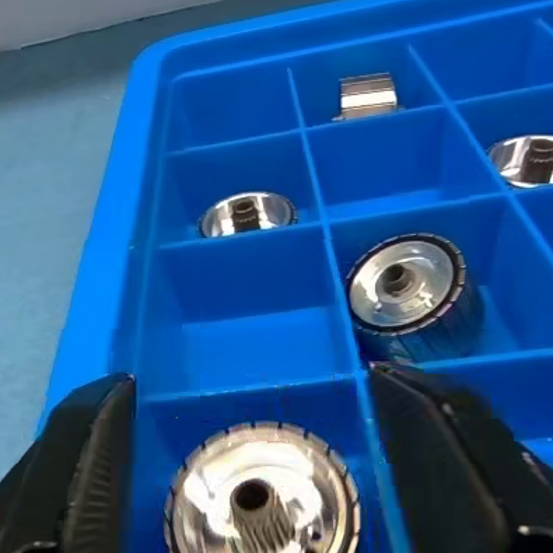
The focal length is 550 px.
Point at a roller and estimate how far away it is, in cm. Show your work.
Pixel: (262, 527)
Edges: (165, 522), (359, 522)
Span in the image = 359 - 165 = 194 px
Actual span ≈ 4.1 cm
Distance = focal length * actual span / span in the image = 550 * 4.1 / 194 = 11.6 cm
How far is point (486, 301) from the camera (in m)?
0.17
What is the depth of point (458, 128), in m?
0.18
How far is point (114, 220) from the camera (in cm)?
15.2
